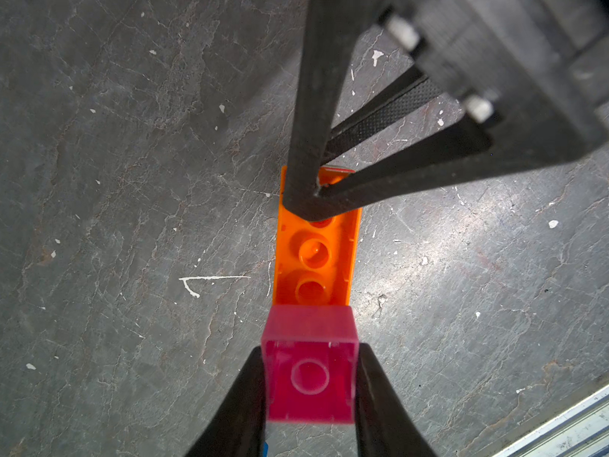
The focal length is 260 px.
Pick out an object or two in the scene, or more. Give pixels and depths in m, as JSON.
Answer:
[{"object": "pink brick", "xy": [309, 380], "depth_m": 0.080}]

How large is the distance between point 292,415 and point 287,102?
201mm

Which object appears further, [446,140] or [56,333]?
[56,333]

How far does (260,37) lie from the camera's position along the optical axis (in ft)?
0.659

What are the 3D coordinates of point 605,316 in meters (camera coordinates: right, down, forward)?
(0.274, 0.075, 0.228)

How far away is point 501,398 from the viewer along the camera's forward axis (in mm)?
253

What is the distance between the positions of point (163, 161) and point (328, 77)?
0.217 meters

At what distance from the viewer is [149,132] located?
0.735 ft

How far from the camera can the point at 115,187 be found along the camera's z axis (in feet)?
0.778

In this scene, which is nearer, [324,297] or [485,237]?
[324,297]

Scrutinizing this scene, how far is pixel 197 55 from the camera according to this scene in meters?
0.208

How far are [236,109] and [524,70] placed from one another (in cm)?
20.8

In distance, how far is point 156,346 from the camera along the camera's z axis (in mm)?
270

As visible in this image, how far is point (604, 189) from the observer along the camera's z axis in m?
0.206

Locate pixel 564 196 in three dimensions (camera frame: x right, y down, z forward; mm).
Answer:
(220, -26, 209)

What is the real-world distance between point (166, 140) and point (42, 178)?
126 millimetres

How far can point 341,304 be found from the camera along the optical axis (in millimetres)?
108
